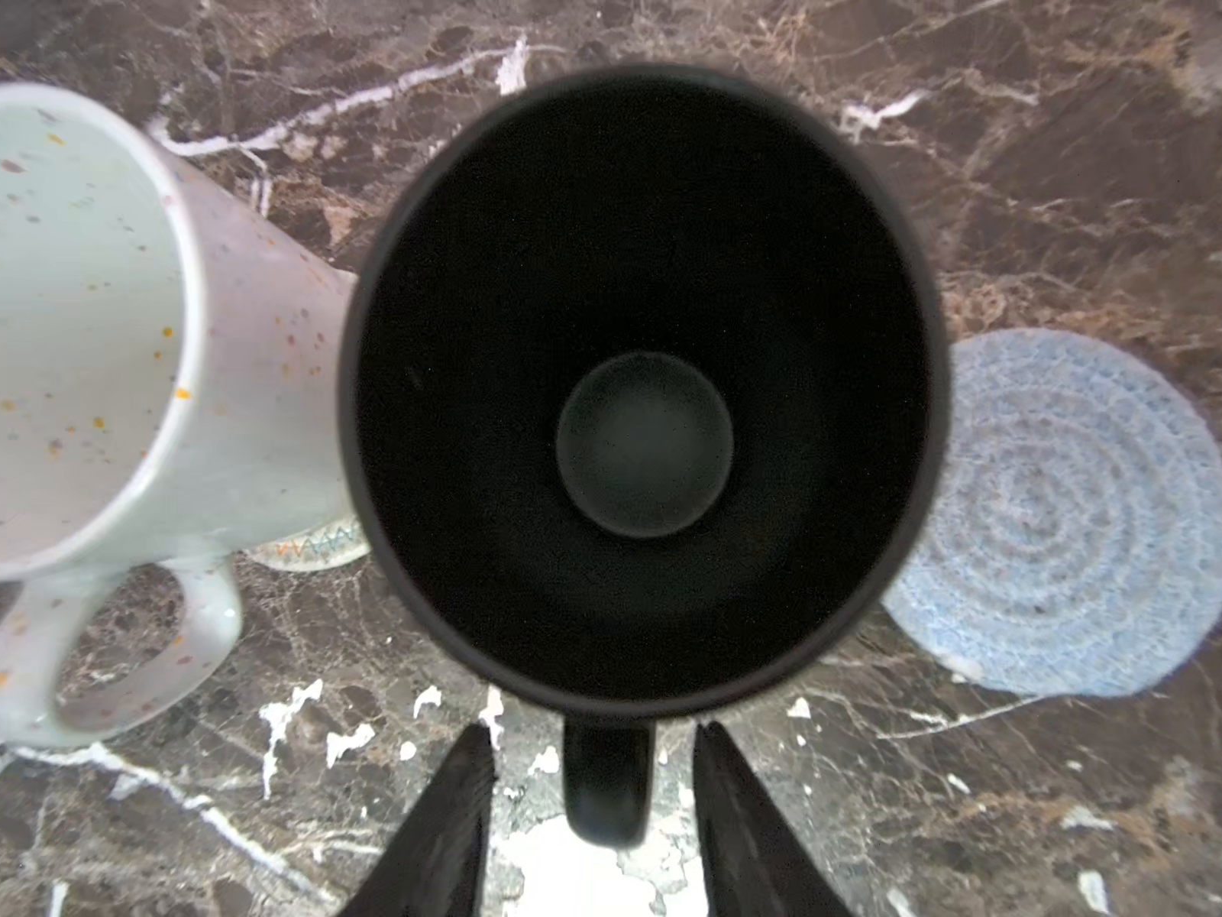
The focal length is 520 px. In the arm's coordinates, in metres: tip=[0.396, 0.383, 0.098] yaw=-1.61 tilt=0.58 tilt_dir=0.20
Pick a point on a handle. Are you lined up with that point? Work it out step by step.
Handle: pixel (606, 785)
Spot straight below the gripper: (582, 752)
Offset right in the image: about 0.005 m
Offset up in the image: about -0.002 m
Image right, in the arm's axes = (cos(yaw), sin(yaw)) = (cos(-1.61), sin(-1.61)) = (-0.039, -0.999)
Image up, in the arm's axes = (-sin(yaw), cos(yaw)) = (0.999, -0.039)
Move = offset right * image right + offset up * image up = 0.005 * (-0.039, -0.999) + (-0.002) * (0.999, -0.039) = (-0.002, -0.005) m
Goal = tip + move = (0.396, 0.383) + (-0.002, -0.005) = (0.394, 0.378) m
Distance to move = sqrt((-0.002)^2 + (-0.005)^2) = 0.005 m
Lined up (within 0.02 m)? 0.005 < 0.02, so yes
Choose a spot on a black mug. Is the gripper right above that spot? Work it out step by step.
Black mug: pixel (641, 380)
Spot straight below the gripper: (582, 752)
Offset right in the image: about 0.009 m
Offset up in the image: about 0.080 m
Image right, in the arm's axes = (cos(yaw), sin(yaw)) = (cos(-1.61), sin(-1.61)) = (-0.039, -0.999)
Image up, in the arm's axes = (-sin(yaw), cos(yaw)) = (0.999, -0.039)
Move = offset right * image right + offset up * image up = 0.009 * (-0.039, -0.999) + 0.080 * (0.999, -0.039) = (0.080, -0.012) m
Goal = tip + move = (0.396, 0.383) + (0.080, -0.012) = (0.476, 0.371) m
Distance to move = sqrt(0.080^2 + (-0.012)^2) = 0.081 m
Lined up (within 0.02 m)? 0.081 >= 0.02, so no
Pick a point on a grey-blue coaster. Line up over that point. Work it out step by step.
Grey-blue coaster: pixel (1057, 517)
Spot straight below the gripper: (582, 752)
Offset right in the image: about 0.134 m
Offset up in the image: about 0.038 m
Image right, in the arm's axes = (cos(yaw), sin(yaw)) = (cos(-1.61), sin(-1.61)) = (-0.039, -0.999)
Image up, in the arm's axes = (-sin(yaw), cos(yaw)) = (0.999, -0.039)
Move = offset right * image right + offset up * image up = 0.134 * (-0.039, -0.999) + 0.038 * (0.999, -0.039) = (0.033, -0.135) m
Goal = tip + move = (0.396, 0.383) + (0.033, -0.135) = (0.429, 0.248) m
Distance to move = sqrt(0.033^2 + (-0.135)^2) = 0.139 m
Lined up to begin with (within 0.02 m)? 0.139 >= 0.02, so no
